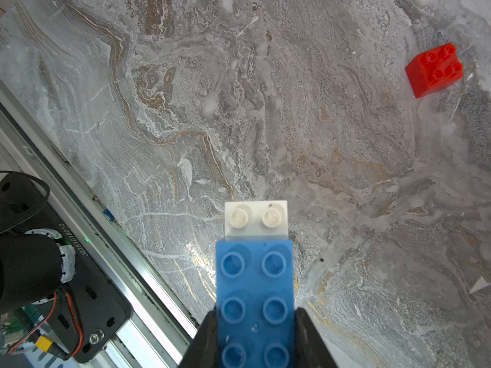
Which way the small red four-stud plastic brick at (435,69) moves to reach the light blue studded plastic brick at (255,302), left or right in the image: left.
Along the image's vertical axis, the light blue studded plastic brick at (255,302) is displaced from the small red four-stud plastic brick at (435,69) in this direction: down.
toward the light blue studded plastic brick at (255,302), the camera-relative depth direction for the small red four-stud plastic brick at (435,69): closer
